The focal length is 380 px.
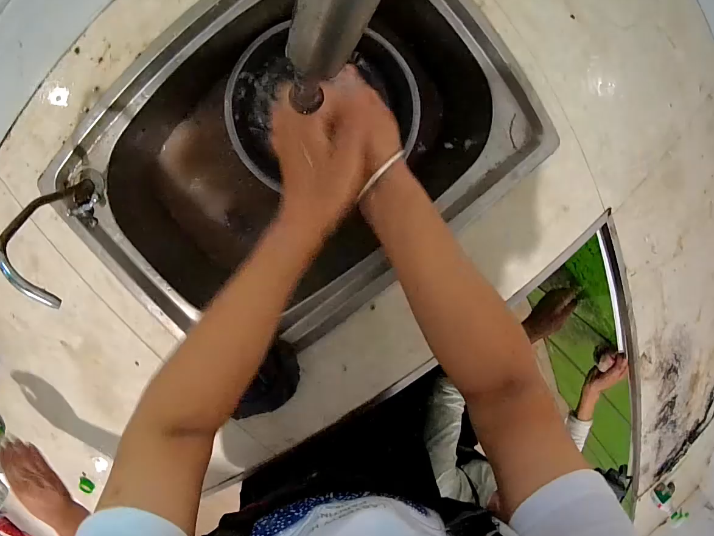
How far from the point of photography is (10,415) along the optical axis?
0.398m

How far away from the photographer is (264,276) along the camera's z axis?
274 mm

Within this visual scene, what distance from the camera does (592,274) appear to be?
62.6cm

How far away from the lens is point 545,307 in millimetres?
768

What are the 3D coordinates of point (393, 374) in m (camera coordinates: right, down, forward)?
(0.050, 0.138, 0.479)

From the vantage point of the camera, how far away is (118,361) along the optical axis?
0.409 m

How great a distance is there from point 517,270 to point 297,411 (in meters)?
0.341

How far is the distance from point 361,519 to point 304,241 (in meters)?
0.204

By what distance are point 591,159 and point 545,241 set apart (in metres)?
0.135

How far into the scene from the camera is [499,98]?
39.2cm

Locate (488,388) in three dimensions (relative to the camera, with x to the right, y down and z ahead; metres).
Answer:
(0.110, 0.095, 0.282)

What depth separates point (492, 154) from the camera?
1.355 ft

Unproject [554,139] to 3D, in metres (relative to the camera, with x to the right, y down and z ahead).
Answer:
(0.247, -0.156, 0.396)

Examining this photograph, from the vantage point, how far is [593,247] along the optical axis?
56.7cm

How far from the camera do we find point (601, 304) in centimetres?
64.0
